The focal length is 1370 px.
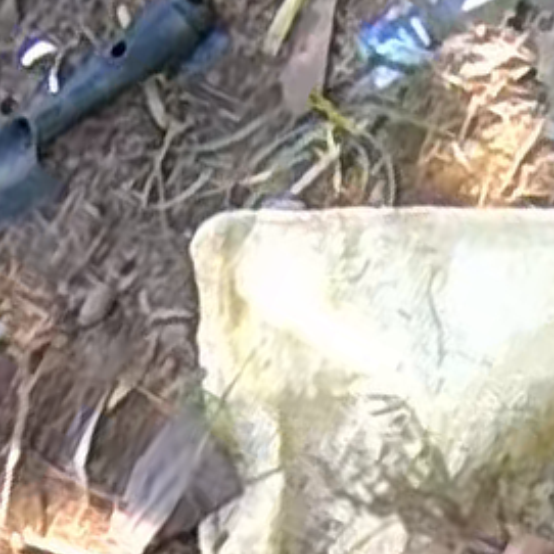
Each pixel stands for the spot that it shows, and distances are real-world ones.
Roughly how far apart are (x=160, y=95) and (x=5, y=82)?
92 millimetres

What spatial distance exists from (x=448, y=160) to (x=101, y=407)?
24.0cm

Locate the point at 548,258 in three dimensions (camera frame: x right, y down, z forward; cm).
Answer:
(14.6, -1.0, 73.0)

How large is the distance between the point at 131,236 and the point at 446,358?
0.196 m

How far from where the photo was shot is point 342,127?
79.1cm

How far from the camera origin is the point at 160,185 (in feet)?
2.622

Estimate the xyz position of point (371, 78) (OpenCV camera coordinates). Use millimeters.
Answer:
(54, -113, 798)

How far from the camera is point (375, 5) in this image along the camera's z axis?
808 millimetres

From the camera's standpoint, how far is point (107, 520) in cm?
74.6

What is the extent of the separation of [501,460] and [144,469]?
0.190 meters

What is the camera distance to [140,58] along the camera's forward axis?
801 millimetres

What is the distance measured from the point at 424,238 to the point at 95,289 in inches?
7.41

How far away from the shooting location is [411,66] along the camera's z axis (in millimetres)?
797

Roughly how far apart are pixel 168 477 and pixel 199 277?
11.3 cm

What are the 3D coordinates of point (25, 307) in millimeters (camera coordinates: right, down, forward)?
(-142, 18, 792)

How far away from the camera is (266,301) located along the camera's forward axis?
752 millimetres

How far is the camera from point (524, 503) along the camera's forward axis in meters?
0.691

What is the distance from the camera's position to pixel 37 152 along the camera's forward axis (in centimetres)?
80.7
